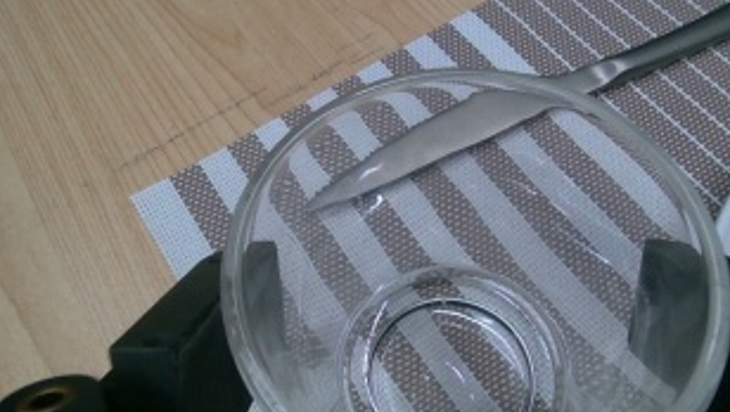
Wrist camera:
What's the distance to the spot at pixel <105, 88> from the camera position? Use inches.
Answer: About 8.4 inches from the camera.
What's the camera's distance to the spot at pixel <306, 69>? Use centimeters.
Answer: The depth is 20.8 centimeters.
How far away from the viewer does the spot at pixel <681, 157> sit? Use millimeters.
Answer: I'd say 174 millimeters.
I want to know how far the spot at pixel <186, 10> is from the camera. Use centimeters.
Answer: I'd say 23.0 centimeters.
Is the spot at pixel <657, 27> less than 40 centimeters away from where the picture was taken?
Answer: yes
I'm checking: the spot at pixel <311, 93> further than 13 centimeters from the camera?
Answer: yes
